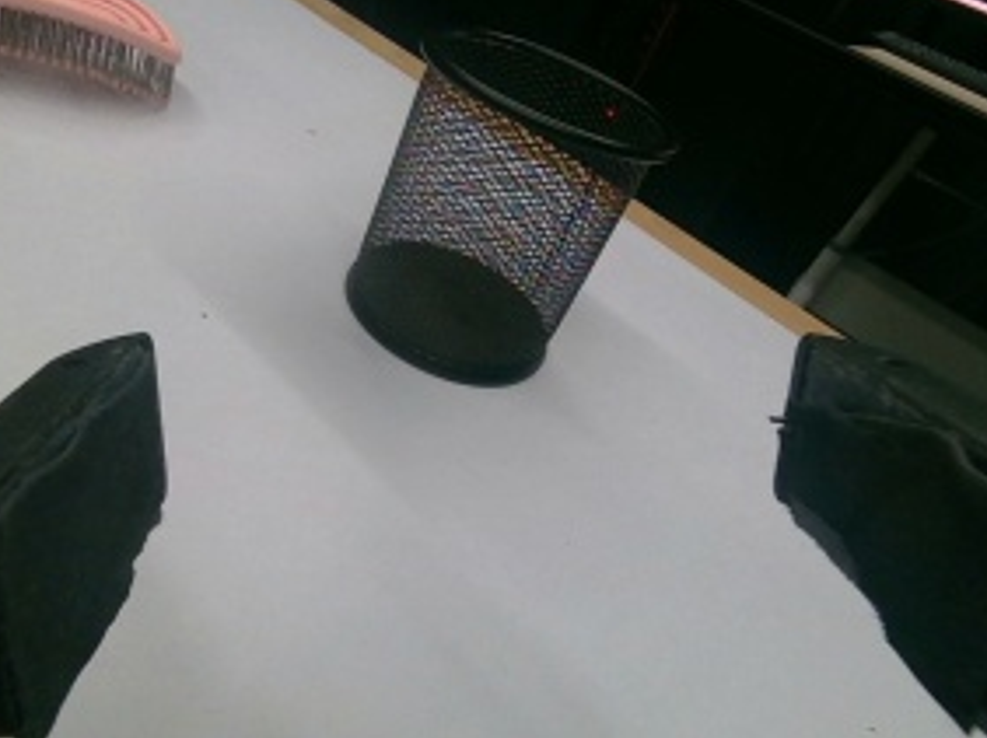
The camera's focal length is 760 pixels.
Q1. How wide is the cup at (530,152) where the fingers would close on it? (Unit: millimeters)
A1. approximately 74 mm

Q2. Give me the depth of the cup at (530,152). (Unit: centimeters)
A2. approximately 21.9 cm

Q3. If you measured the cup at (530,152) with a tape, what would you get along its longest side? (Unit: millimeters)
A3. approximately 124 mm

